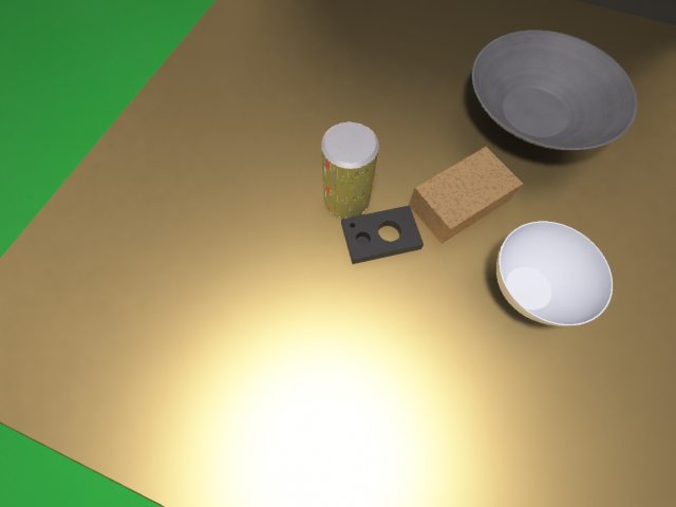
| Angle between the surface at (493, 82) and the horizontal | 37° |
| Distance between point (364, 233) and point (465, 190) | 14.3 centimeters |
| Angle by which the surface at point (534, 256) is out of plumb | 37° |
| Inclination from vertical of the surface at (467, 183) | 90° |
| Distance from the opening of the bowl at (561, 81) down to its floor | 5.3 centimeters |
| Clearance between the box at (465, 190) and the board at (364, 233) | 0.7 centimeters |
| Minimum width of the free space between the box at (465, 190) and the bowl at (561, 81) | 3.4 centimeters |
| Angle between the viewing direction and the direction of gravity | 23° |
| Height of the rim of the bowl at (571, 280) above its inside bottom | 6.3 centimeters |
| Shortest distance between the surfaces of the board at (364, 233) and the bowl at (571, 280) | 9.1 centimeters |
